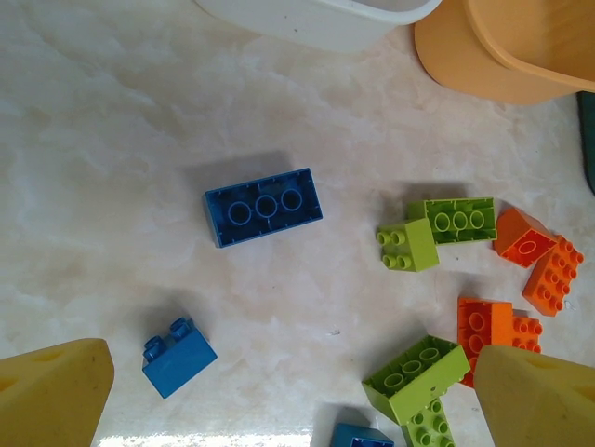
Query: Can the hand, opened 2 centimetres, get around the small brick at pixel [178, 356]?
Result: No
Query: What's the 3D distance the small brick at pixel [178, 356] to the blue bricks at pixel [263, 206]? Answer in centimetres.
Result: 9.1
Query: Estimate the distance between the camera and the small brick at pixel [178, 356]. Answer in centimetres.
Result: 17.8
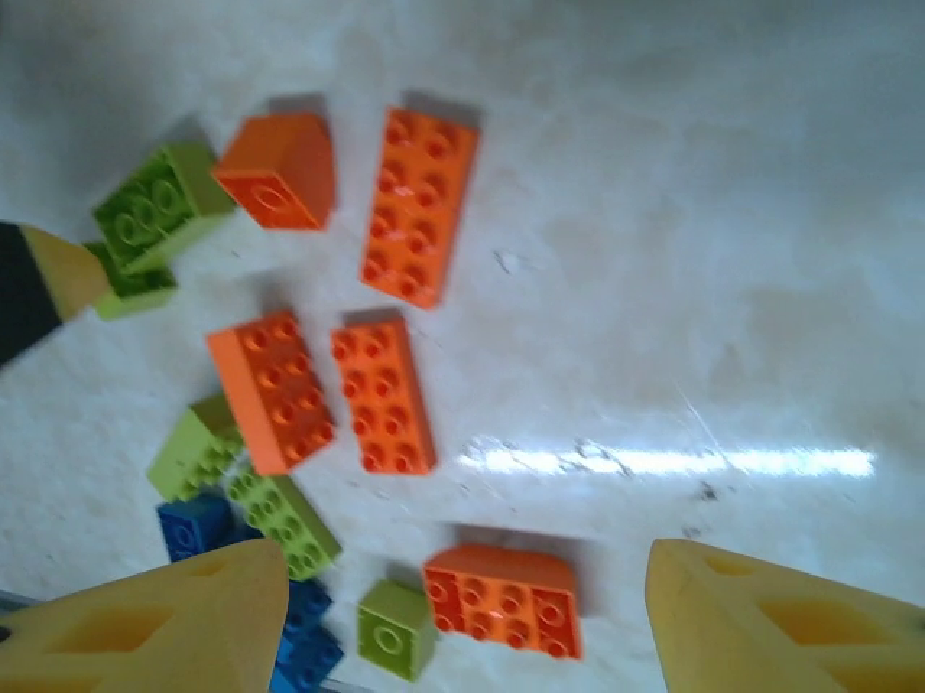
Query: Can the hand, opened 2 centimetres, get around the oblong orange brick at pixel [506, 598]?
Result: No
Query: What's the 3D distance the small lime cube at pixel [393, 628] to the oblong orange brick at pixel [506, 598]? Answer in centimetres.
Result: 6.6
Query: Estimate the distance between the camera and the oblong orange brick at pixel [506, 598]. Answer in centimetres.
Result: 21.1
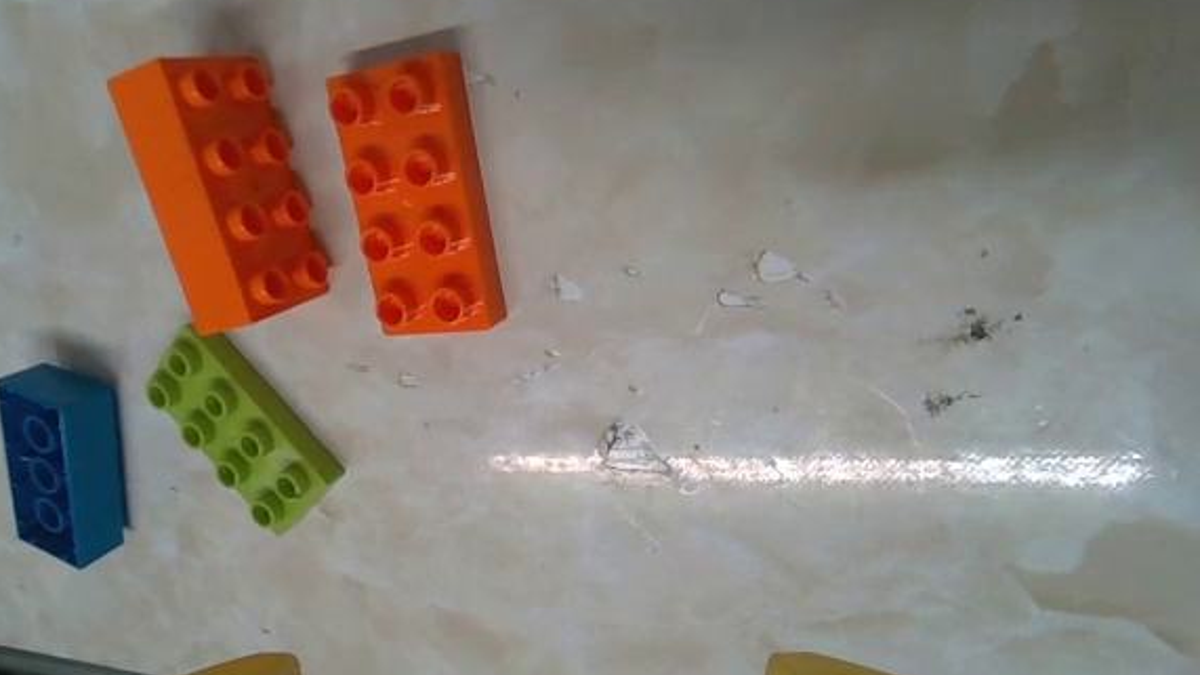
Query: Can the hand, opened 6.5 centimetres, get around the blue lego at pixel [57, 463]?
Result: Yes
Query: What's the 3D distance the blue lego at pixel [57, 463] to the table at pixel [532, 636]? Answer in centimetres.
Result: 16.9
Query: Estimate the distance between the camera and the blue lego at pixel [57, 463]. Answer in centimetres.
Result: 27.4
